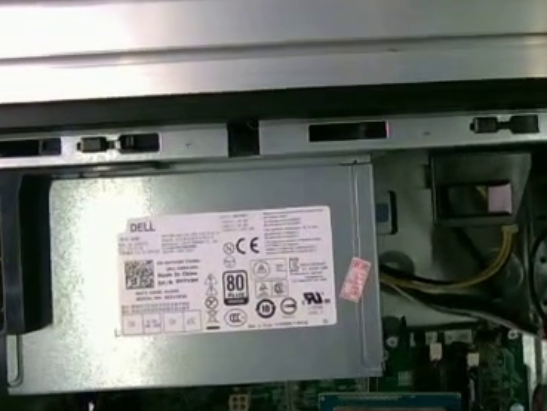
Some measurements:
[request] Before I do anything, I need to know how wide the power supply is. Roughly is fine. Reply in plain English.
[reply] In reality, the power supply is 0.08 m wide.
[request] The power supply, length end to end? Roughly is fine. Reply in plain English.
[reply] The maximum extent of the power supply is roughly 0.11 m.
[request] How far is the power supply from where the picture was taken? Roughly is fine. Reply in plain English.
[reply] Looking through the camera, the power supply is about 0.21 m away.
